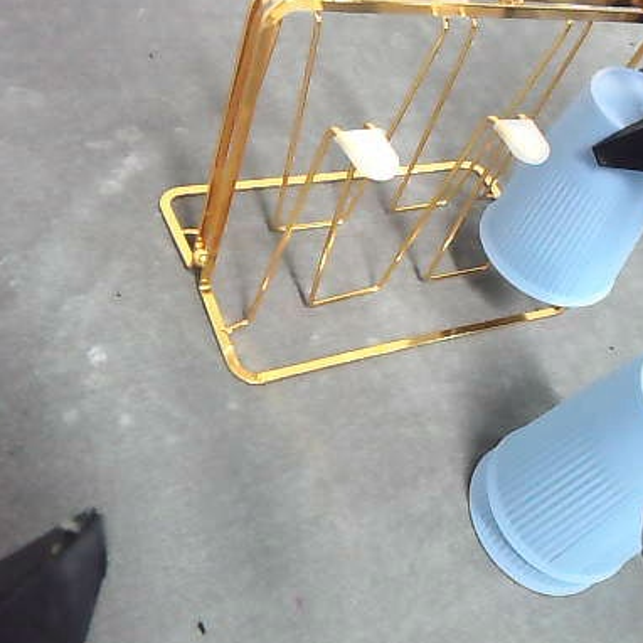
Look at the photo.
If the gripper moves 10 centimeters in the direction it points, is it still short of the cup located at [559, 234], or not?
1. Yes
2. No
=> 1
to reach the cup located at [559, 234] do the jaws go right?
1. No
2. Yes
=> 2
